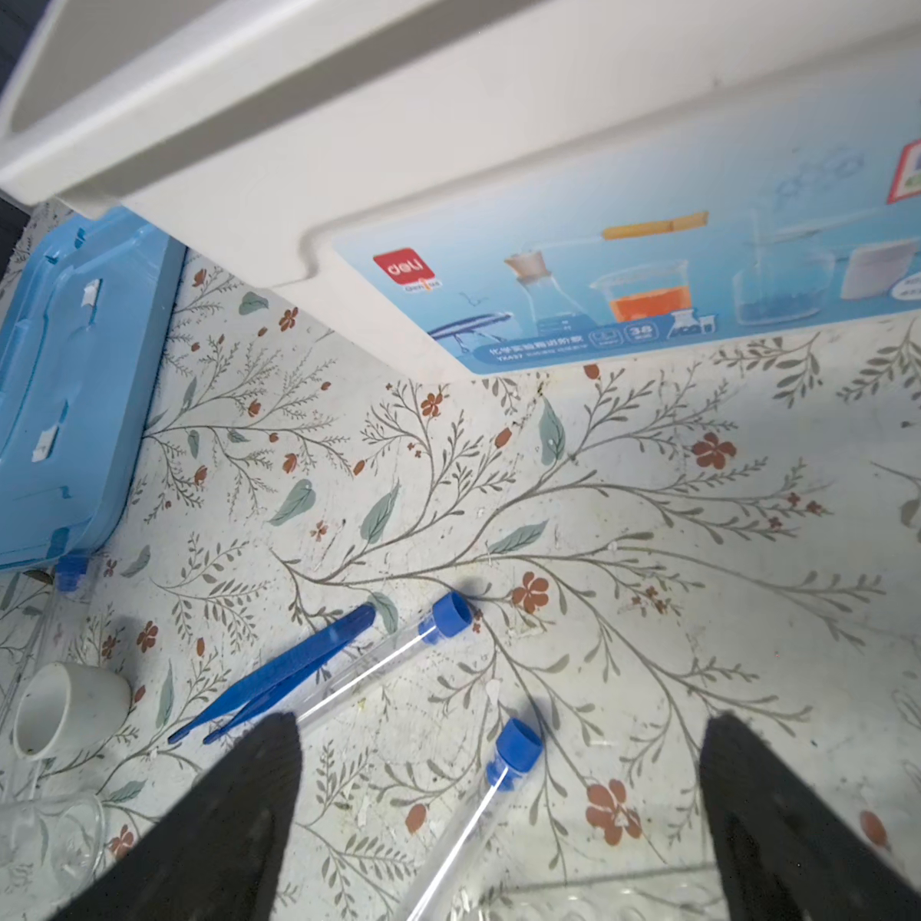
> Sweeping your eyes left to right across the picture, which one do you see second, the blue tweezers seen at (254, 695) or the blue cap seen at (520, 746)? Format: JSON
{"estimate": "the blue cap"}
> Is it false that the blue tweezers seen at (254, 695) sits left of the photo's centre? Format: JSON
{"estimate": "no"}
